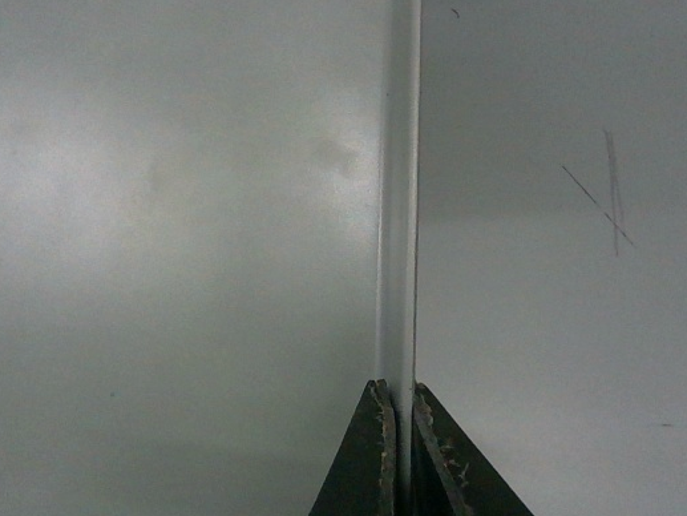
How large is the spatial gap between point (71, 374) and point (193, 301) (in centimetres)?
3.4

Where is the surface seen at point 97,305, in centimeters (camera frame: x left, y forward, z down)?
(5.8, 12.4, 1.1)

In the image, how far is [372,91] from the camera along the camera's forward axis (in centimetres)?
12.2

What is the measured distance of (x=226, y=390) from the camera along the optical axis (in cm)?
11.4

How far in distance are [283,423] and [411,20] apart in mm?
94

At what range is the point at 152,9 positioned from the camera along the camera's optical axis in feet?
0.46

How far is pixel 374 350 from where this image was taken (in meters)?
0.11

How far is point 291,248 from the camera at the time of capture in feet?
0.38

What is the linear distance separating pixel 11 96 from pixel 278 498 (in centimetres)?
12.6

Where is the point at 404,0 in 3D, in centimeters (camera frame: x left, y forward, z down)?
(-1.4, 12.4, -5.9)

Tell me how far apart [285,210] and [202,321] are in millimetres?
31

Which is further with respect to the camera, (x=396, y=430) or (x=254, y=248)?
(x=254, y=248)

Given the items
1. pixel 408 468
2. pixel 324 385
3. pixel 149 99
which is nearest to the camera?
pixel 408 468

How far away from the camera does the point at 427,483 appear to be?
78 millimetres

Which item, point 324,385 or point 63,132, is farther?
point 63,132

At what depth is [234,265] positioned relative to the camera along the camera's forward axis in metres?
0.12

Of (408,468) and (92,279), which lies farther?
(92,279)

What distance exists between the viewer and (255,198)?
4.79 inches

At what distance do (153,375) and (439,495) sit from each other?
7.2 cm

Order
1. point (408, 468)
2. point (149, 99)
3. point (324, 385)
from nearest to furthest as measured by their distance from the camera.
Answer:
point (408, 468), point (324, 385), point (149, 99)

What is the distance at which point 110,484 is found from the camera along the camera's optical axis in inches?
4.52

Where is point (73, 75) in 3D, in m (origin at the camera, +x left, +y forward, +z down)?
(0.071, 0.141, -0.048)

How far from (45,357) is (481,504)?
106mm
